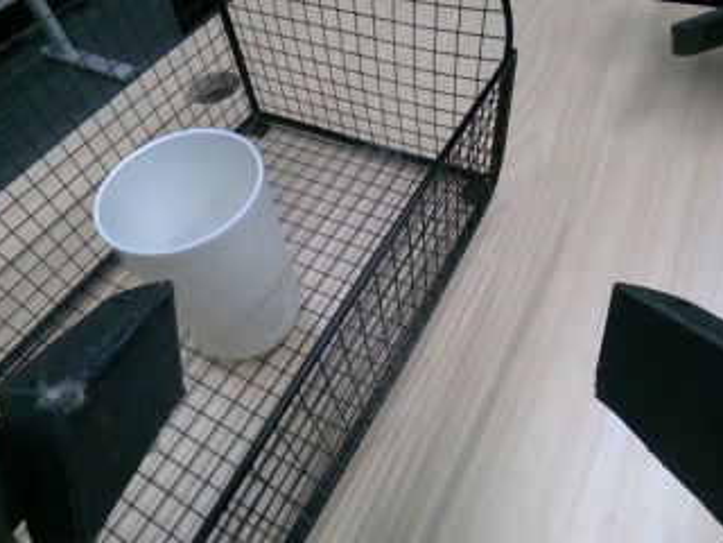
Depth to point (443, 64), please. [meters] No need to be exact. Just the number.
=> 0.43
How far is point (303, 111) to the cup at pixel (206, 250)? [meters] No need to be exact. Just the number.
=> 0.25
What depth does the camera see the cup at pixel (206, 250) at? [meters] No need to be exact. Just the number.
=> 0.18
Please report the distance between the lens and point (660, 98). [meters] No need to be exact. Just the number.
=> 0.37
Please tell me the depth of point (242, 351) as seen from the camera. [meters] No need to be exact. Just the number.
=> 0.26
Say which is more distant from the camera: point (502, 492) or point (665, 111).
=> point (665, 111)
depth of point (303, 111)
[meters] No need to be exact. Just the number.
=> 0.40
